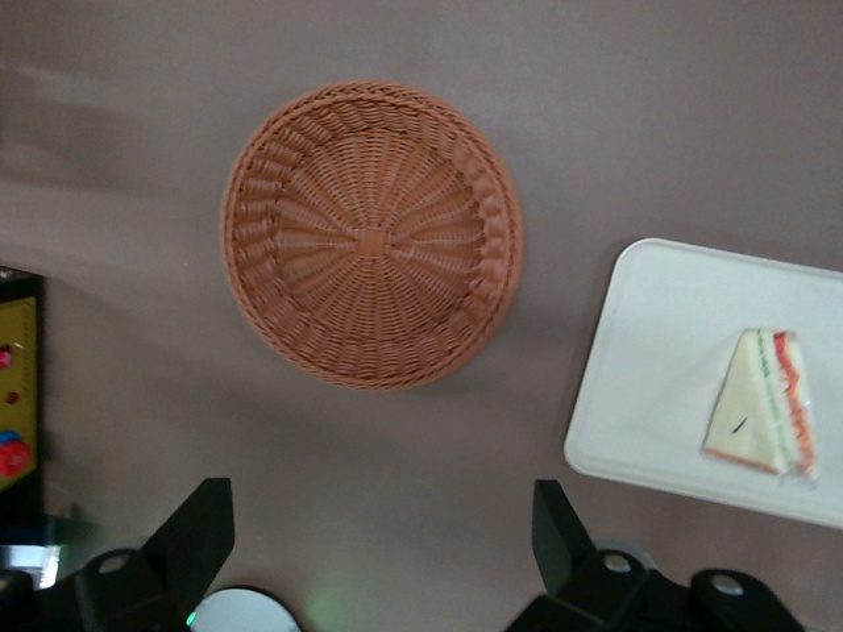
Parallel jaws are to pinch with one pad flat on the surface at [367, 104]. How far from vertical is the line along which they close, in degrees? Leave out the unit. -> 63
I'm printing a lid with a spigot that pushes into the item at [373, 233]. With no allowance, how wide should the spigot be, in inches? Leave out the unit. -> 10.8
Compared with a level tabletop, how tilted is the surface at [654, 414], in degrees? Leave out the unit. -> 0
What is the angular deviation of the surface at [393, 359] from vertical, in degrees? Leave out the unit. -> 43
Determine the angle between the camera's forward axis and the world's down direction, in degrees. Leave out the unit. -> 15
